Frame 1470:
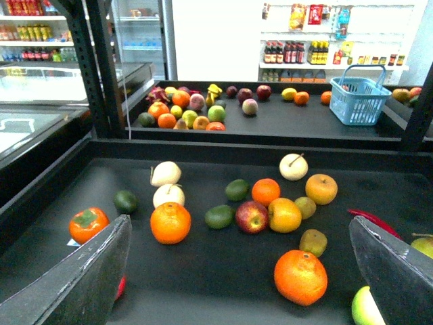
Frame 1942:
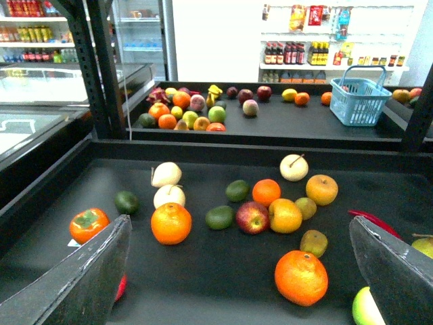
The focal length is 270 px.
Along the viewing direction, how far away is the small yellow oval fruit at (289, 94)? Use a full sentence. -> The small yellow oval fruit at (289, 94) lies at roughly 153.3 cm from the camera.
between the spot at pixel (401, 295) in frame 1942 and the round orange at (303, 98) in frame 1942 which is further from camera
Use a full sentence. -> From the camera's viewpoint, the farther of the spot at pixel (401, 295) in frame 1942 and the round orange at (303, 98) in frame 1942 is the round orange at (303, 98) in frame 1942.
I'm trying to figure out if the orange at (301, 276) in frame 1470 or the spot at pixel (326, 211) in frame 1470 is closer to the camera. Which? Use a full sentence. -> Of the orange at (301, 276) in frame 1470 and the spot at pixel (326, 211) in frame 1470, the one in front from the camera's view is the orange at (301, 276) in frame 1470.
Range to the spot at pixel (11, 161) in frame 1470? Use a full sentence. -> The picture puts the spot at pixel (11, 161) in frame 1470 at a depth of 67.2 cm.
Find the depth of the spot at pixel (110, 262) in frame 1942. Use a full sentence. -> Measured from the camera, the spot at pixel (110, 262) in frame 1942 is 8.4 cm away.
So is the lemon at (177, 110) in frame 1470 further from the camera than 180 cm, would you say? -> no
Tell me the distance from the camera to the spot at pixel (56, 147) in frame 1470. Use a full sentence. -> Relative to the camera, the spot at pixel (56, 147) in frame 1470 sits at a depth of 83.0 cm.
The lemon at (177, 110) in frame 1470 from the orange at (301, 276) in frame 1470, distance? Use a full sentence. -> The estimated distance from the orange at (301, 276) in frame 1470 to the lemon at (177, 110) in frame 1470 is 101.4 cm.
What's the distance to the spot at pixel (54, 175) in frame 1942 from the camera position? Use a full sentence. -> The spot at pixel (54, 175) in frame 1942 sits 76.8 cm from the camera.
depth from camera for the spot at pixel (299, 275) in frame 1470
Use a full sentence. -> The distance between the lens and the spot at pixel (299, 275) in frame 1470 is 47.3 cm.
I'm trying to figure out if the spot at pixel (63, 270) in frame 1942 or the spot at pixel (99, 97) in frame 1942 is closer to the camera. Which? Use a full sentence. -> Looking at the spot at pixel (63, 270) in frame 1942 and the spot at pixel (99, 97) in frame 1942, what sits nearer the lens is the spot at pixel (63, 270) in frame 1942.
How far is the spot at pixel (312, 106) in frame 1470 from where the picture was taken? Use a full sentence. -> The estimated depth of the spot at pixel (312, 106) in frame 1470 from the camera is 146.3 cm.
